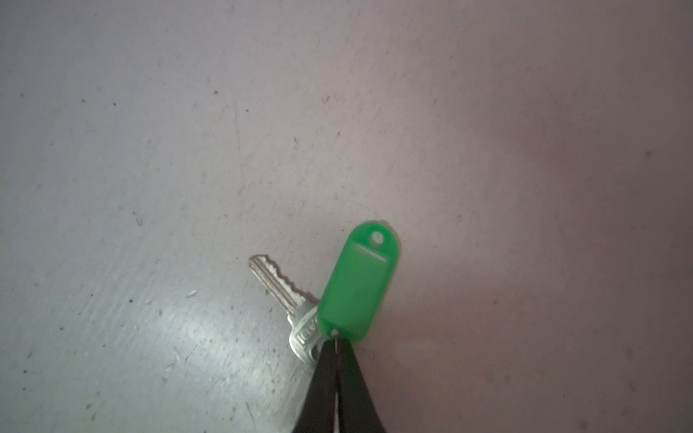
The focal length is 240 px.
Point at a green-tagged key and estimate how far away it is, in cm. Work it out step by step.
Location: (366, 262)
Edge pixels: (332, 271), (383, 293)
Apparent size = √((383 - 332)² + (293 - 271)²) = 56 px
True size ≈ 2.2 cm
Depth = focal length × true size / apparent size = 240 × 2.2 / 56 = 9.4 cm
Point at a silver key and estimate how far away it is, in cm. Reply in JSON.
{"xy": [306, 340], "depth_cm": 10.5}
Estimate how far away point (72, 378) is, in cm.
11.3
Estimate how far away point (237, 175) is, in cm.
11.4
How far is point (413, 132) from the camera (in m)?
0.109
